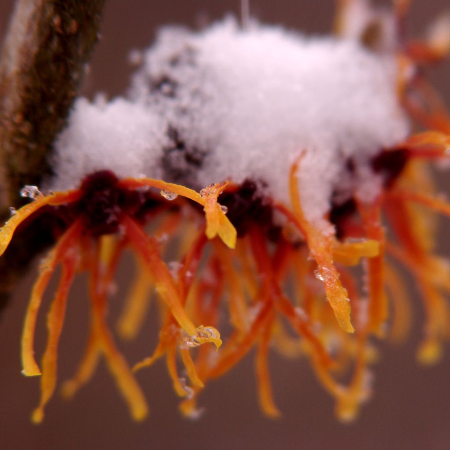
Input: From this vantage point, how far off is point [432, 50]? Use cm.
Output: 9 centimeters
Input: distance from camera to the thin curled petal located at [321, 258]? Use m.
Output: 0.06 meters
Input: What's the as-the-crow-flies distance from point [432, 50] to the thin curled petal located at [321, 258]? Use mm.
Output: 41 millimeters
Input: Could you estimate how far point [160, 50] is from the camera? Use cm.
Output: 7 centimeters
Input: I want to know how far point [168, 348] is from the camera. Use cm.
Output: 6 centimeters
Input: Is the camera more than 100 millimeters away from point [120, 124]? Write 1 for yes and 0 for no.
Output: 0
